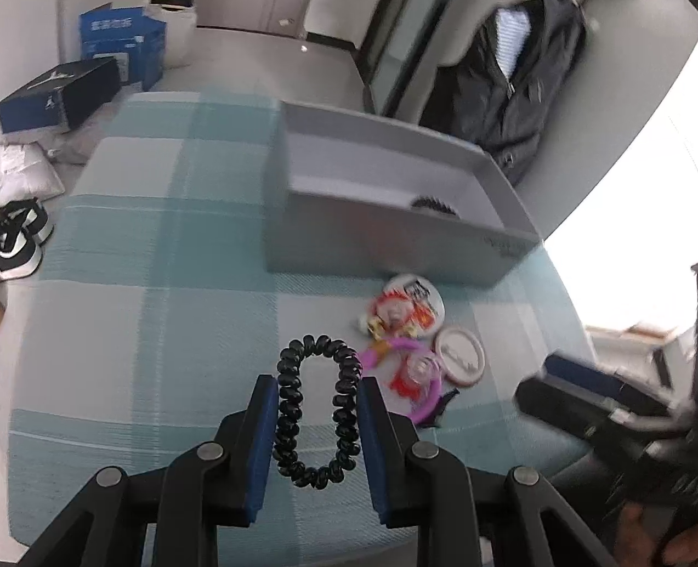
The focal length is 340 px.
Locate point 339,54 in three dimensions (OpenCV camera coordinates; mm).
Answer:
(-25, -1562, 1915)

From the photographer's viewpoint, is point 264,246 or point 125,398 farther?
point 264,246

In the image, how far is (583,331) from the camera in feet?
0.92

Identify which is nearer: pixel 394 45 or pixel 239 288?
pixel 239 288

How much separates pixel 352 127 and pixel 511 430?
0.23 metres

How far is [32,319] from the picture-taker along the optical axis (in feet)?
0.39

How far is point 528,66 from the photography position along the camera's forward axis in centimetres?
41.0

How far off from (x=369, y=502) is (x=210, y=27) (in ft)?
8.68

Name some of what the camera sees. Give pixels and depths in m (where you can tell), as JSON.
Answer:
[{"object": "black spiral hair tie", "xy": [318, 408]}, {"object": "grey phone box", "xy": [386, 255], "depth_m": 0.200}, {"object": "table", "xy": [140, 282], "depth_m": 0.159}]

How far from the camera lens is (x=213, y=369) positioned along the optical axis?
15.1 cm

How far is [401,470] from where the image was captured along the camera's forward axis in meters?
0.07

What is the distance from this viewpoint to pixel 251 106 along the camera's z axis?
297 mm

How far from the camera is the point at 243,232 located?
0.20 metres

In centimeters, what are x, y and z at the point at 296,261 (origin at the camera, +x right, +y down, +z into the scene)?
(-3.0, -1.2, 19.1)

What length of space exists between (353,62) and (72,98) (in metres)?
1.80

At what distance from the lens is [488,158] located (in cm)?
26.2

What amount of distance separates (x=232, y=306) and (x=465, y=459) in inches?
6.27

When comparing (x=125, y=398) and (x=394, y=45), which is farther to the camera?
(x=394, y=45)
